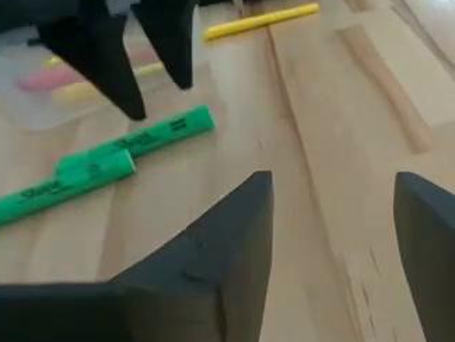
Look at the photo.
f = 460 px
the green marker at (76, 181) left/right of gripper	left
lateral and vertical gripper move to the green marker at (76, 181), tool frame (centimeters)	left by 16.2 and down by 9.8
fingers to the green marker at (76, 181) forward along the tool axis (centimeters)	18.2
